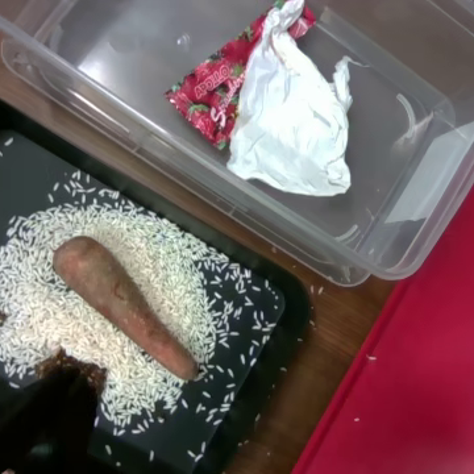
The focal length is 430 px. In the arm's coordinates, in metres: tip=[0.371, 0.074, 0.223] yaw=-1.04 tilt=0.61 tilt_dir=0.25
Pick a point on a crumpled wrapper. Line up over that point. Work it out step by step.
Crumpled wrapper: at (278, 112)
Going straight down, the gripper lands at: (238, 322)
Gap right in the picture ≈ 0.023 m
Gap up in the picture ≈ 0.149 m
Picture right, in the arm's axes = (cos(yaw), sin(yaw)) = (cos(-1.04), sin(-1.04)) = (0.506, -0.862)
Picture up, in the arm's axes = (-sin(yaw), cos(yaw)) = (0.862, 0.506)
Move = gap right × picture right + gap up × picture up = 0.023 × (0.506, -0.862) + 0.149 × (0.862, 0.506) = (0.140, 0.056) m
New position = tip + move = (0.371, 0.074) + (0.140, 0.056) = (0.511, 0.130) m
Distance to move = √(0.140² + 0.056²) = 0.151 m
Lined up already (within 0.02 m)? 0.151 ≥ 0.02, so no
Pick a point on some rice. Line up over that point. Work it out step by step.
Rice: at (8, 303)
Going straight down, the gripper lands at: (238, 322)
Gap right in the picture ≈ -0.157 m
Gap up in the picture ≈ 0.013 m
Picture right, in the arm's axes = (cos(yaw), sin(yaw)) = (cos(-1.04), sin(-1.04)) = (0.506, -0.862)
Picture up, in the arm's axes = (-sin(yaw), cos(yaw)) = (0.862, 0.506)
Move = gap right × picture right + gap up × picture up = -0.157 × (0.506, -0.862) + 0.013 × (0.862, 0.506) = (-0.068, 0.142) m
New position = tip + move = (0.371, 0.074) + (-0.068, 0.142) = (0.303, 0.216) m
Distance to move = √((-0.068)² + 0.142²) = 0.157 m
Lined up already (within 0.02 m)? 0.157 ≥ 0.02, so no
